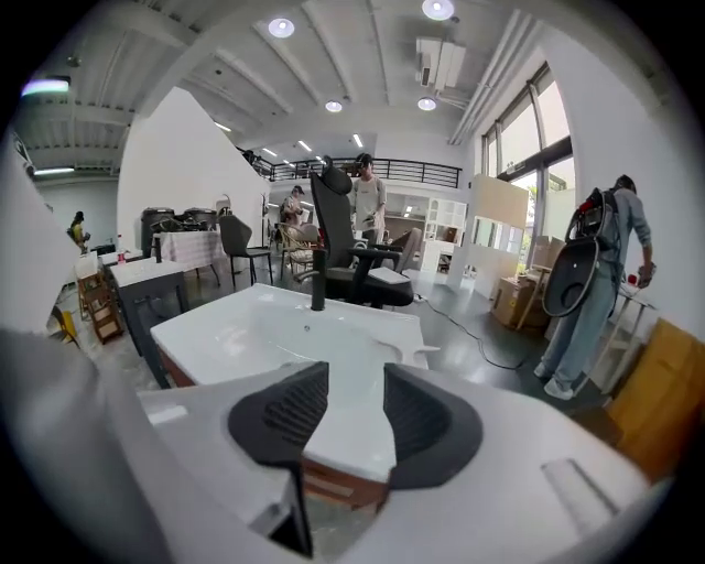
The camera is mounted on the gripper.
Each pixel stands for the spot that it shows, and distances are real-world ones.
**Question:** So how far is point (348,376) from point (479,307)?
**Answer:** about 243.5 cm

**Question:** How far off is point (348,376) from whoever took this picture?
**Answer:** about 26.8 cm

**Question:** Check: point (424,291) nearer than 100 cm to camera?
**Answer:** no

